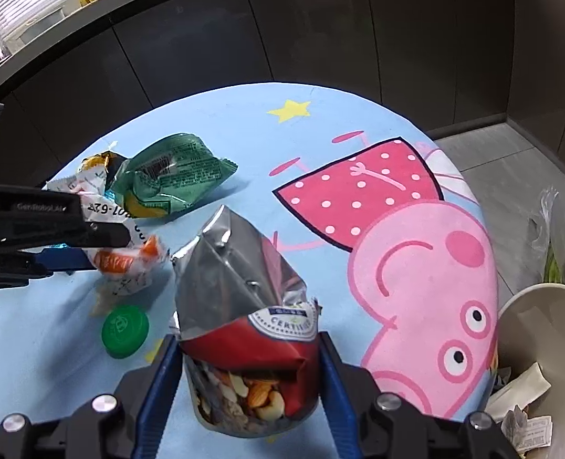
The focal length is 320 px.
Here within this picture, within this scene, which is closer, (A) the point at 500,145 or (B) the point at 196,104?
(B) the point at 196,104

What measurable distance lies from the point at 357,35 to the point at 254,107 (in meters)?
0.657

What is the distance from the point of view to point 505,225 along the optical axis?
84.6cm

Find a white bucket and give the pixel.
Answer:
(562, 383)

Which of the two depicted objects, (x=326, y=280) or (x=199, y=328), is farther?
(x=326, y=280)

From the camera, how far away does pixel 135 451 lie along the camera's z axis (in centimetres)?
5.7

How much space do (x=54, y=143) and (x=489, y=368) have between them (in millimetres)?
1042

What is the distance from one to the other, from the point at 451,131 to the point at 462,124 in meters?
0.068

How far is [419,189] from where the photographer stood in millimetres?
227

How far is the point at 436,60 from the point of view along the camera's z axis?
91.2 cm

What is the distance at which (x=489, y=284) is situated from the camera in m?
0.168

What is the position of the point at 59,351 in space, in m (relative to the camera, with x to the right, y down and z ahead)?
(-0.176, 0.094, 0.197)

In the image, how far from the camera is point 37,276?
192 mm

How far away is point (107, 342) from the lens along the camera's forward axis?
0.186 metres

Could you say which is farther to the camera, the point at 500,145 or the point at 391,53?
the point at 500,145

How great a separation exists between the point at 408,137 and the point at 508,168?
105.4cm

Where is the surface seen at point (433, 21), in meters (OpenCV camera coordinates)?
(0.504, -0.680, 0.805)

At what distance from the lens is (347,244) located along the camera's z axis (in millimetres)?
209
